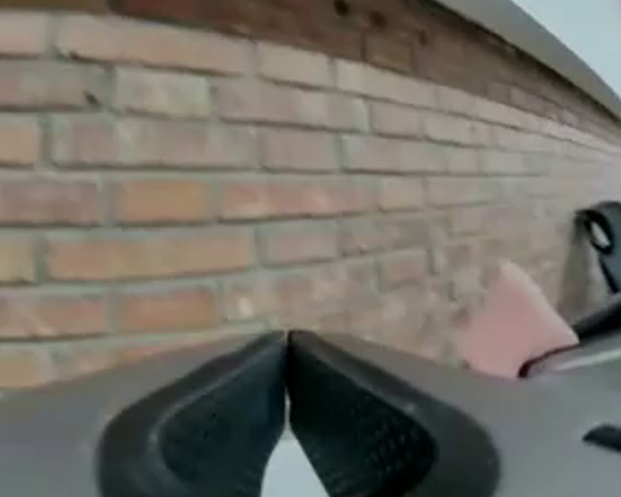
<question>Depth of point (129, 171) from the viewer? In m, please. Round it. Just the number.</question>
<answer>0.31</answer>
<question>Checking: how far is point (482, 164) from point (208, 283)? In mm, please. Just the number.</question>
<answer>575</answer>
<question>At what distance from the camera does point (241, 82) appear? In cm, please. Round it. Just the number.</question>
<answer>36</answer>
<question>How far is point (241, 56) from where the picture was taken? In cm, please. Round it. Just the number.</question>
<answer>35</answer>
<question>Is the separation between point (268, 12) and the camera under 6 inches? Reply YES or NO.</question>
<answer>NO</answer>
